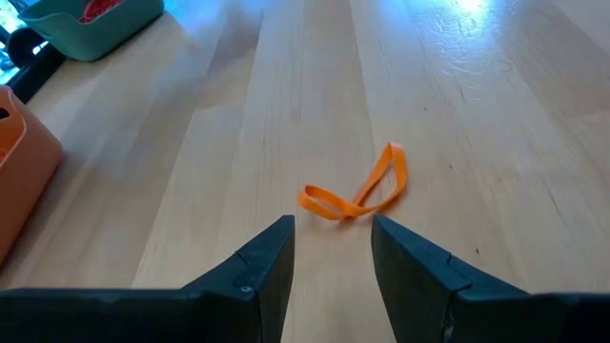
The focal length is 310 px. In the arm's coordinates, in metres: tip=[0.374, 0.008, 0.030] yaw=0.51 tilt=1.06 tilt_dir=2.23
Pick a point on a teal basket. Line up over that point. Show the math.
Teal basket: at (86, 41)
Where the gripper would land: (354, 272)
Error right in the picture ≈ -0.275 m
Error up in the picture ≈ 0.288 m
Picture right, in the arm's axes = (cos(yaw), sin(yaw)) = (cos(0.51), sin(0.51)) = (0.873, 0.488)
Picture up, in the arm's axes = (-sin(yaw), cos(yaw)) = (-0.488, 0.873)
Move = error right × picture right + error up × picture up = -0.275 × (0.873, 0.488) + 0.288 × (-0.488, 0.873) = (-0.381, 0.117) m
Target = tip + move = (0.374, 0.008) + (-0.381, 0.117) = (-0.007, 0.125) m
Length of the move = √((-0.381)² + 0.117²) = 0.399 m
Already lined up (within 0.02 m)? 0.399 ≥ 0.02, so no
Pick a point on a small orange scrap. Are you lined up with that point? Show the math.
Small orange scrap: at (318, 200)
Where the gripper would land: (354, 272)
Error right in the picture ≈ -0.014 m
Error up in the picture ≈ 0.039 m
Picture right, in the arm's axes = (cos(yaw), sin(yaw)) = (cos(0.51), sin(0.51)) = (0.873, 0.488)
Picture up, in the arm's axes = (-sin(yaw), cos(yaw)) = (-0.488, 0.873)
Move = error right × picture right + error up × picture up = -0.014 × (0.873, 0.488) + 0.039 × (-0.488, 0.873) = (-0.031, 0.027) m
Target = tip + move = (0.374, 0.008) + (-0.031, 0.027) = (0.343, 0.035) m
Length of the move = √((-0.031)² + 0.027²) = 0.041 m
Lined up (within 0.02 m)? 0.041 ≥ 0.02, so no
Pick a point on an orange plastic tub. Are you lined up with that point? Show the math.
Orange plastic tub: at (30, 148)
Where the gripper would land: (354, 272)
Error right in the picture ≈ -0.222 m
Error up in the picture ≈ 0.103 m
Picture right, in the arm's axes = (cos(yaw), sin(yaw)) = (cos(0.51), sin(0.51)) = (0.873, 0.488)
Picture up, in the arm's axes = (-sin(yaw), cos(yaw)) = (-0.488, 0.873)
Move = error right × picture right + error up × picture up = -0.222 × (0.873, 0.488) + 0.103 × (-0.488, 0.873) = (-0.244, -0.018) m
Target = tip + move = (0.374, 0.008) + (-0.244, -0.018) = (0.130, -0.010) m
Length of the move = √((-0.244)² + (-0.018)²) = 0.245 m
Lined up (within 0.02 m)? 0.245 ≥ 0.02, so no
